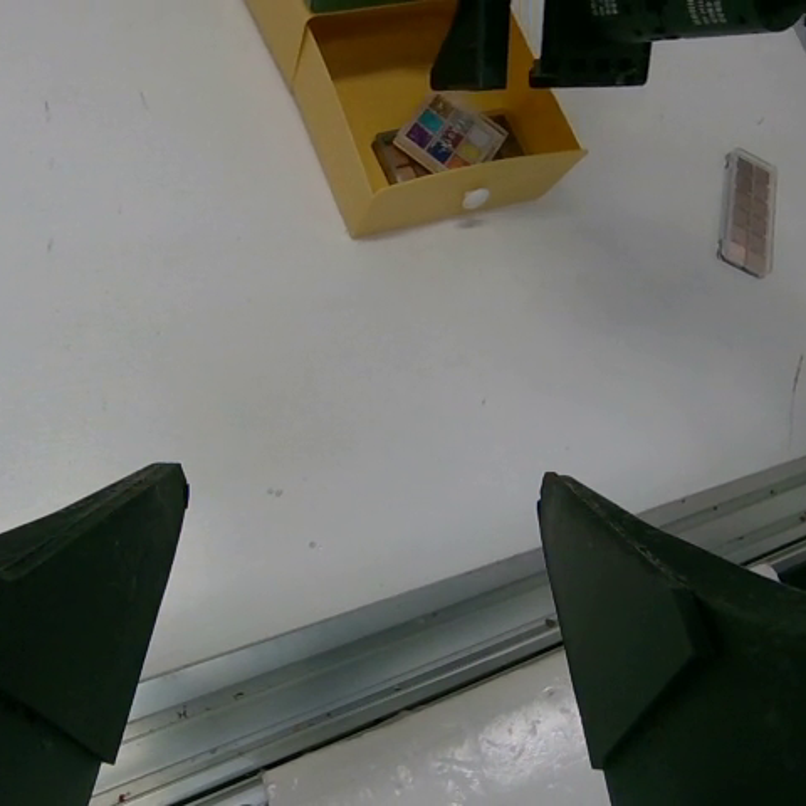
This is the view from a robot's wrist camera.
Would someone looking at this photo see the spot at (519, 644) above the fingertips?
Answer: no
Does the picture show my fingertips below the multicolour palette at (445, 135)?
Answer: yes
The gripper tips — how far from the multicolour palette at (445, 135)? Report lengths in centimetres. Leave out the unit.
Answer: 43.1
